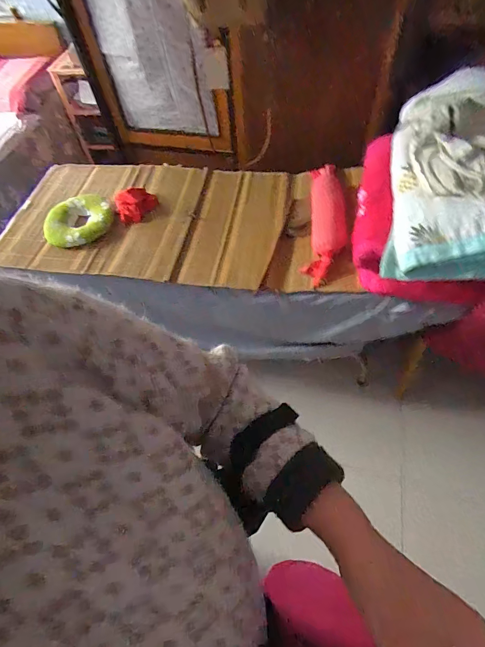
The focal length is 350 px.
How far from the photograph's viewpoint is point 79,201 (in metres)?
1.20

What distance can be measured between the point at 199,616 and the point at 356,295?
918 mm

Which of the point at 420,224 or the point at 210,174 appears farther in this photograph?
the point at 210,174

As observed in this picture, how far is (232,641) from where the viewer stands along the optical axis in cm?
23.0

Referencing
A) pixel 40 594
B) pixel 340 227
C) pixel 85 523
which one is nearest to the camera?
pixel 40 594

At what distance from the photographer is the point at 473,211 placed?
79.0cm

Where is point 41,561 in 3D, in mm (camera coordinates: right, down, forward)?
(-91, 108, 159)

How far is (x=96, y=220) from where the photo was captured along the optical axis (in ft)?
3.97

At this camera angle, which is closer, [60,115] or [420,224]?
[420,224]

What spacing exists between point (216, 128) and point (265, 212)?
40.0 centimetres

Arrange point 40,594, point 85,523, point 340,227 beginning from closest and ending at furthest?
point 40,594, point 85,523, point 340,227

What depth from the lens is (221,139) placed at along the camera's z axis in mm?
1466

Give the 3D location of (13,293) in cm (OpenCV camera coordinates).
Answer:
(-12.2, -1.6, 18.7)

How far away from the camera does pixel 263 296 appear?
1.10m

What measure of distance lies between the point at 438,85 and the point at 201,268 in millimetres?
991

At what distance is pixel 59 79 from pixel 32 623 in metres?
1.94

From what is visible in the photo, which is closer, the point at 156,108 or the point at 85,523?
the point at 85,523

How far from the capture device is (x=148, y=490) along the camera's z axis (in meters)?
0.21

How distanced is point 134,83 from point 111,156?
650mm

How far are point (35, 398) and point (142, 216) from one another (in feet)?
3.78

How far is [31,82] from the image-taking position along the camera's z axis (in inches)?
61.15

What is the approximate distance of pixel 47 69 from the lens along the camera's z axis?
149.2 cm

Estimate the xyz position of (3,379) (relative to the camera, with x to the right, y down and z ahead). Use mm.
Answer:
(-112, 26, 165)
